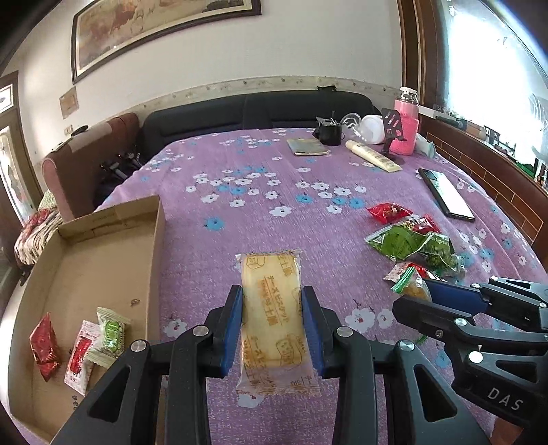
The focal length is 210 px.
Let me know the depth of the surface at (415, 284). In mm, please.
111 mm
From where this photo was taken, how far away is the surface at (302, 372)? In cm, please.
9.7 cm
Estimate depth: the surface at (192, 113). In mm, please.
1240 mm
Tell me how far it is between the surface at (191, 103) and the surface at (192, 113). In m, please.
0.129 m
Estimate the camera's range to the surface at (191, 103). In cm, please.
127.4 cm
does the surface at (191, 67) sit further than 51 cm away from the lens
yes
